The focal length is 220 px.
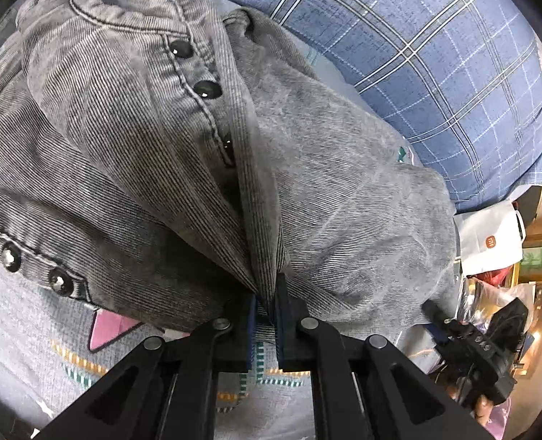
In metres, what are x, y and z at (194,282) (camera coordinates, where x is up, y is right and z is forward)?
(-0.029, -0.035, 0.095)

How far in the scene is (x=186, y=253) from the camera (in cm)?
9.5

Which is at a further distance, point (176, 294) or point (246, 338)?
point (176, 294)

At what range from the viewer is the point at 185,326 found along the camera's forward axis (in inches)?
3.56

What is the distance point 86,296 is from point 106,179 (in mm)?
56

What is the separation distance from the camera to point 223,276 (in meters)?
0.101

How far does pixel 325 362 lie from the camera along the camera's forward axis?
0.057m

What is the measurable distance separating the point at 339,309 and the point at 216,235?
9.8cm

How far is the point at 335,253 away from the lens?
0.450 feet

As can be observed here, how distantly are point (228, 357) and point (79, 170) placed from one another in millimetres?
103

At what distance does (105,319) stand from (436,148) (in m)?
0.490

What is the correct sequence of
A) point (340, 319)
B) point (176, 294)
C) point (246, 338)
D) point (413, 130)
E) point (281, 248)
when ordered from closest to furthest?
point (246, 338), point (176, 294), point (281, 248), point (340, 319), point (413, 130)

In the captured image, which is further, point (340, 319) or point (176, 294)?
point (340, 319)

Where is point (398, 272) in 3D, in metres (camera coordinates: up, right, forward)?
(-0.045, 0.109, 0.163)

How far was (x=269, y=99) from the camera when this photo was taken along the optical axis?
0.119 metres

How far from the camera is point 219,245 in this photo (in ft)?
0.307

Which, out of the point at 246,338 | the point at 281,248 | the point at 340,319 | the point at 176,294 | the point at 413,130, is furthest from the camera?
the point at 413,130

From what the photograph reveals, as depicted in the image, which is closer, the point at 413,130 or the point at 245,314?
the point at 245,314

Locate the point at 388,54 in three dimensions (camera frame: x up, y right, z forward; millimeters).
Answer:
(210, 151, 193)

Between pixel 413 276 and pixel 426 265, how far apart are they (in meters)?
0.023

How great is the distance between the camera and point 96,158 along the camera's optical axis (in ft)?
0.240

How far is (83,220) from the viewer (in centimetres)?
7.3

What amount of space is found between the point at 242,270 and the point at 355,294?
9.0 centimetres
